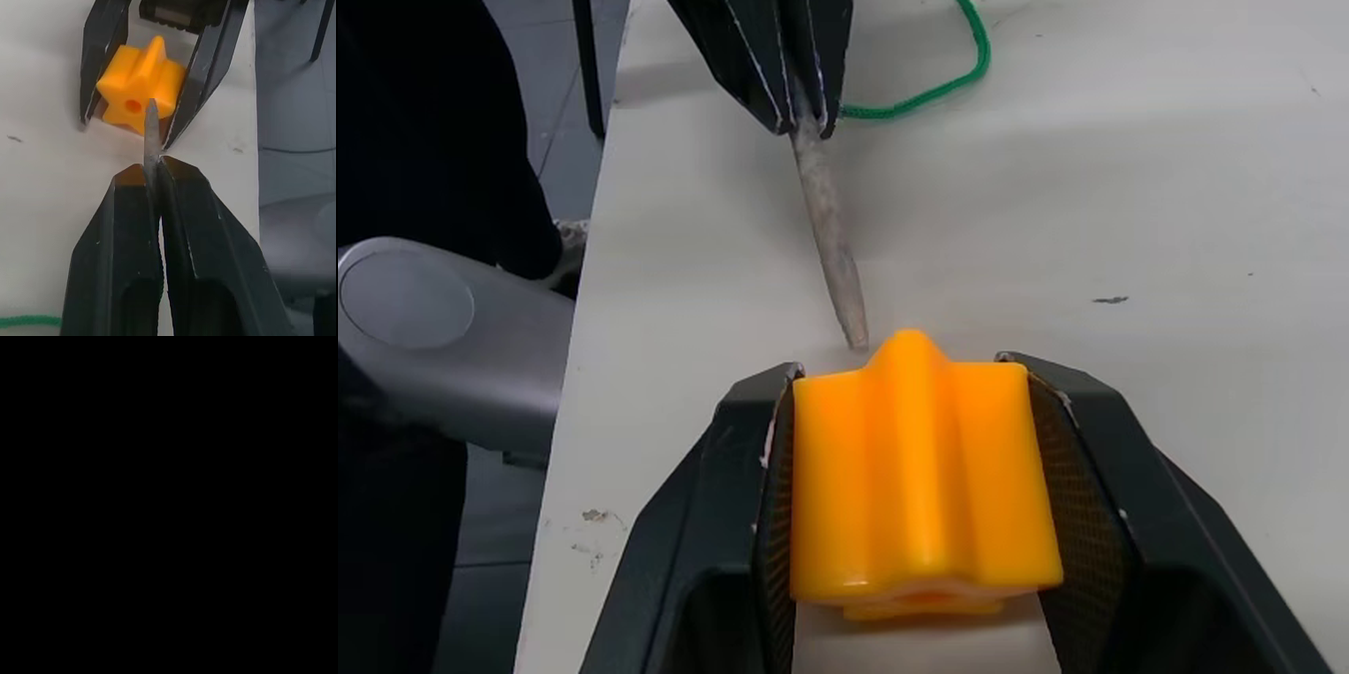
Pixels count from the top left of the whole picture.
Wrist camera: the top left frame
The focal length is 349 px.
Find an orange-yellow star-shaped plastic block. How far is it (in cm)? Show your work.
Location: (139, 93)
Opposite edges: (117, 125), (164, 49)
Size in the image = sqrt((164 - 117)**2 + (125 - 49)**2) = 89 px
Physical size ~ 3.8 cm
Distance from the camera = focal length * physical size / size in the image = 349 * 3.8 / 89 = 14.9 cm
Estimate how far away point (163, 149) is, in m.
0.144
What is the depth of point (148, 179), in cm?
8.8
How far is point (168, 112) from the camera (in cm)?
14.0
